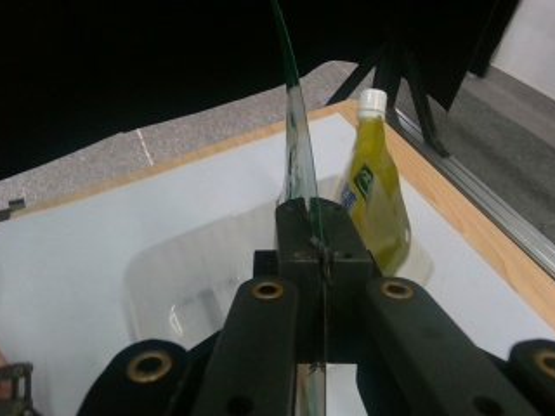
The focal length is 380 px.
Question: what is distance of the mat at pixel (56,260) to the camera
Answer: 42.5 cm

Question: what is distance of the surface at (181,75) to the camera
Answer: 125.4 cm

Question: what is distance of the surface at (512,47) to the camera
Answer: 153.8 cm

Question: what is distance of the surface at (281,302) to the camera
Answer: 6.8 cm

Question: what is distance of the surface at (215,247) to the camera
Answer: 35.6 cm

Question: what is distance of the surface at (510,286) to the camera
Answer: 40.9 cm

